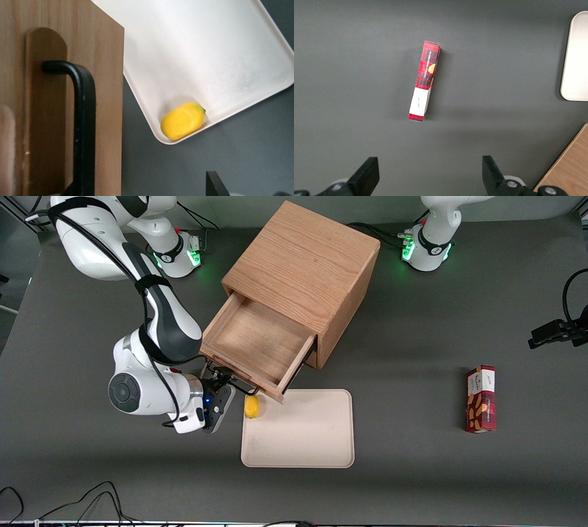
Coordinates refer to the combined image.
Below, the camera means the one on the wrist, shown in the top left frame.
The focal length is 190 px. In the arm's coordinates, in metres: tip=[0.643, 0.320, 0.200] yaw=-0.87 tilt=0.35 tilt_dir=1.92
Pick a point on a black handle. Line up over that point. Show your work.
Black handle: at (82, 138)
Going straight down, the gripper lands at: (191, 136)
Error right in the picture ≈ -0.017 m
Error up in the picture ≈ 0.038 m
Picture right, in the arm's axes = (cos(yaw), sin(yaw)) = (cos(-0.87), sin(-0.87)) = (0.645, -0.764)
Picture up, in the arm's axes = (-sin(yaw), cos(yaw)) = (0.764, 0.645)
Move = error right × picture right + error up × picture up = -0.017 × (0.645, -0.764) + 0.038 × (0.764, 0.645) = (0.018, 0.037) m
Goal = tip + move = (0.643, 0.320) + (0.018, 0.037) = (0.661, 0.357) m
Length of the move = √(0.018² + 0.037²) = 0.041 m
Lined up before moving (within 0.02 m)? 0.041 ≥ 0.02, so no
